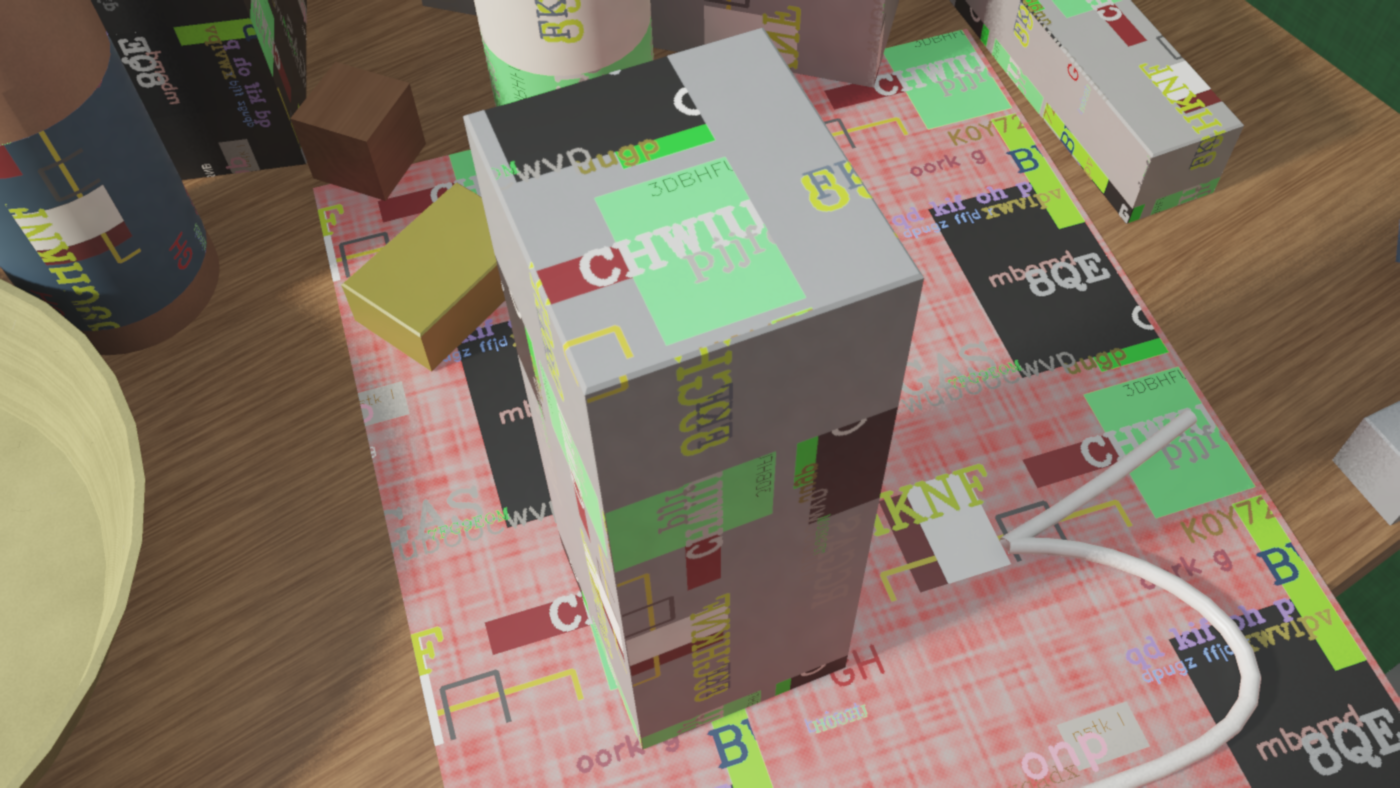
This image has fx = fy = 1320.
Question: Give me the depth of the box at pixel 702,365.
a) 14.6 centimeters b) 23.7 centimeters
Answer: b) 23.7 centimeters

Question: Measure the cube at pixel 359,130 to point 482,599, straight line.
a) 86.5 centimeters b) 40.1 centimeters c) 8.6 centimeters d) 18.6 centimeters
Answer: d) 18.6 centimeters

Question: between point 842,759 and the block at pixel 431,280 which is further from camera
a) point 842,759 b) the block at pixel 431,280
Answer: b) the block at pixel 431,280

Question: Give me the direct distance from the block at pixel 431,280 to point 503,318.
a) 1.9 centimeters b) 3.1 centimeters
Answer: b) 3.1 centimeters

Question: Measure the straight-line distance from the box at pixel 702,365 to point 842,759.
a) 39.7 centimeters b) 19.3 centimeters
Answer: b) 19.3 centimeters

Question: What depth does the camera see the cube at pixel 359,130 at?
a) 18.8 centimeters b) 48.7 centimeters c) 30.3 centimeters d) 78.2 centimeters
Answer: b) 48.7 centimeters

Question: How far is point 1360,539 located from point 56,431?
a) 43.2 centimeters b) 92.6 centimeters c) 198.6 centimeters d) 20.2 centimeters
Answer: a) 43.2 centimeters

